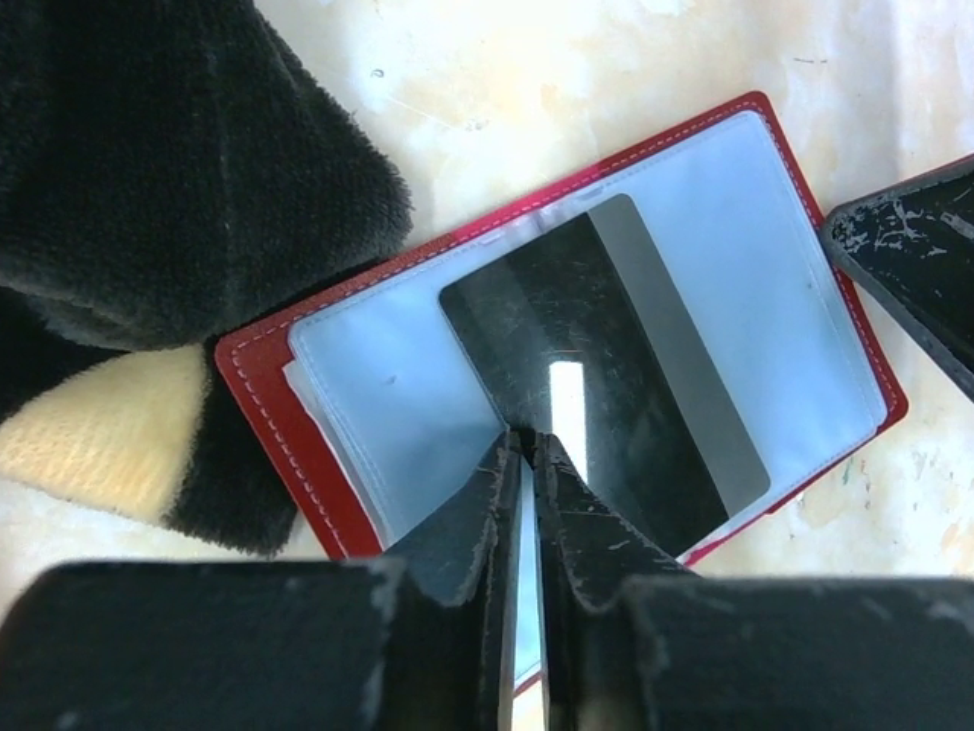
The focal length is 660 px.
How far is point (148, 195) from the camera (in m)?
0.102
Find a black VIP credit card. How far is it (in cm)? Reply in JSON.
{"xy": [566, 316], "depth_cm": 15.6}
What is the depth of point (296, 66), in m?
0.134
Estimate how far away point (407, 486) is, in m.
0.142
